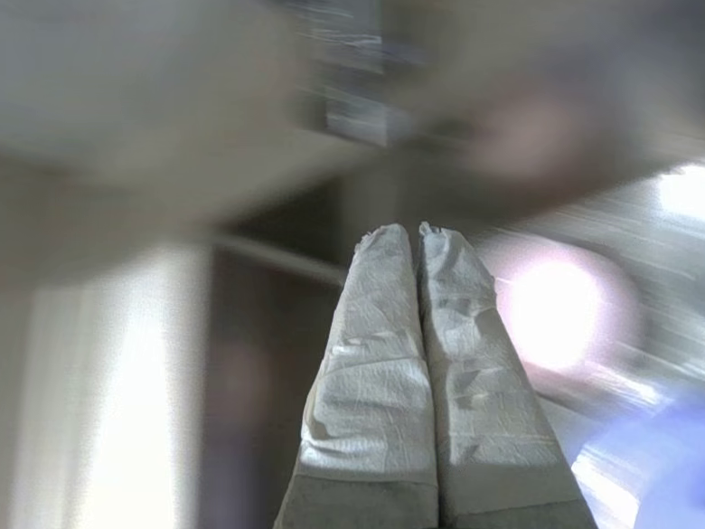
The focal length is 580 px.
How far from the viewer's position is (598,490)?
1.459 ft

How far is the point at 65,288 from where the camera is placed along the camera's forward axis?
668 mm

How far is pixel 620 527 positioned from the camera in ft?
1.396

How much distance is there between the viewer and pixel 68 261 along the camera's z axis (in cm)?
67.8

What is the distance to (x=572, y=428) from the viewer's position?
1.572ft

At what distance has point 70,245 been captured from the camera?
0.684 metres
